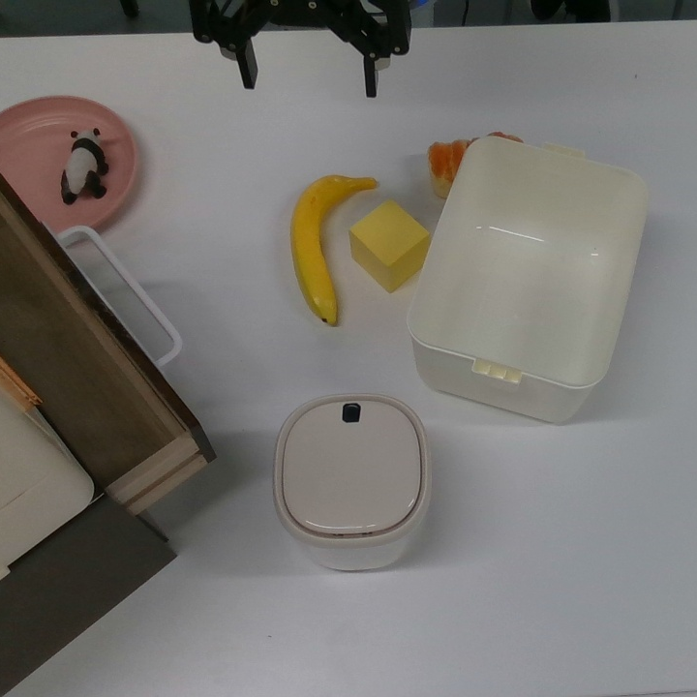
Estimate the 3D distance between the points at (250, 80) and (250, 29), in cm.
5.8
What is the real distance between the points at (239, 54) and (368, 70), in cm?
9.3
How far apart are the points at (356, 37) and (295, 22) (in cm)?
4.3
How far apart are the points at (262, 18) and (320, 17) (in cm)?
4.1
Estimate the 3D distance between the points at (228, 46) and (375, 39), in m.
0.105
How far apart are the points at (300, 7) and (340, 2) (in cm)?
2.8
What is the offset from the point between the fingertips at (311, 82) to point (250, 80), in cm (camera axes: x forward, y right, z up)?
-0.9, -4.4, -0.1
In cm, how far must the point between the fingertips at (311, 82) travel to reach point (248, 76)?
4.7
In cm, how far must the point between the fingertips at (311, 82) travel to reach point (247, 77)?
4.8
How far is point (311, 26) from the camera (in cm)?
59.7
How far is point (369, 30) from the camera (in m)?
0.619
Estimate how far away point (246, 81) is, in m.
0.646
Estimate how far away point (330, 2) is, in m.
0.577
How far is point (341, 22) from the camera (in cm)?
58.4
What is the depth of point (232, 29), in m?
0.602
